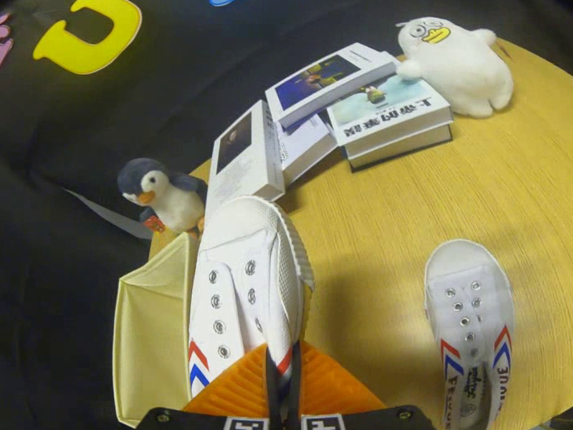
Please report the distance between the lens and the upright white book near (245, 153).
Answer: approximately 0.467 m
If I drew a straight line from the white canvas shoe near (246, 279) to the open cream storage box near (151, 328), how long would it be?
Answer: approximately 0.327 m
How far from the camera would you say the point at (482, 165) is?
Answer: approximately 0.284 m
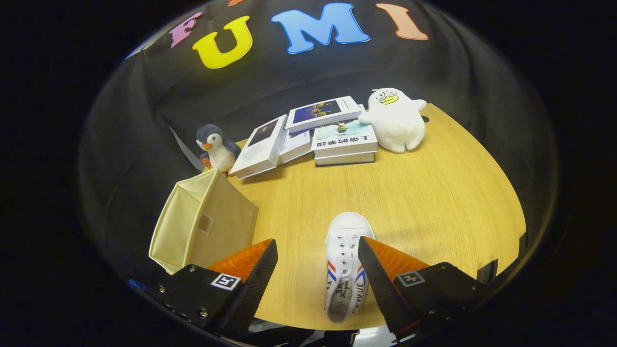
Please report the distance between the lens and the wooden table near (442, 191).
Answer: approximately 0.269 m
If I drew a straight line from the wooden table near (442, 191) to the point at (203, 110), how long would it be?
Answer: approximately 1.111 m
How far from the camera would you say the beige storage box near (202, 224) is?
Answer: approximately 0.229 m
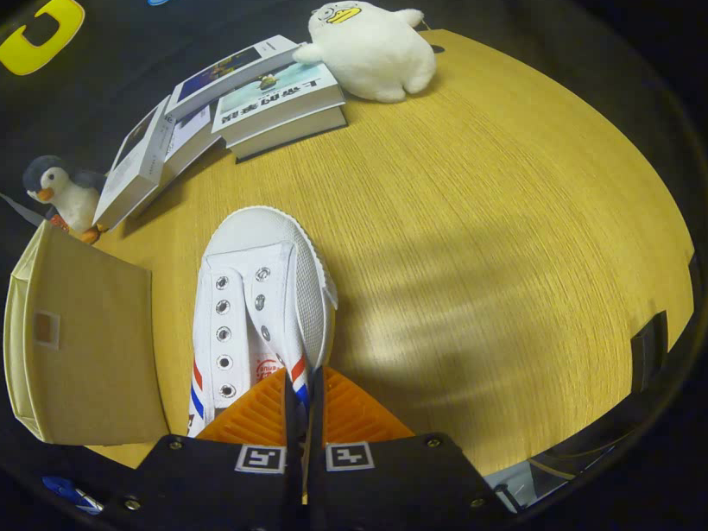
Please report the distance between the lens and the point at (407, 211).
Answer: approximately 0.256 m
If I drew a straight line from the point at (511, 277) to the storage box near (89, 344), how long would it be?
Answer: approximately 0.397 m
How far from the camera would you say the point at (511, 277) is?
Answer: approximately 0.213 m
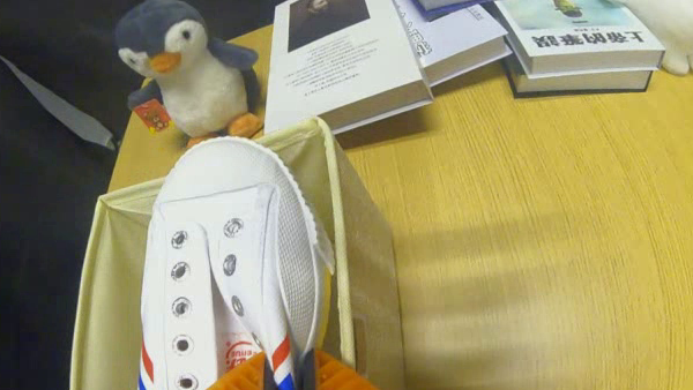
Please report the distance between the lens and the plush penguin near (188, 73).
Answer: approximately 0.381 m
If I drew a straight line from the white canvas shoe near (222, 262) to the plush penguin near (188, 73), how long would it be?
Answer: approximately 0.332 m
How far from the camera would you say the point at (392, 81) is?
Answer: approximately 0.323 m
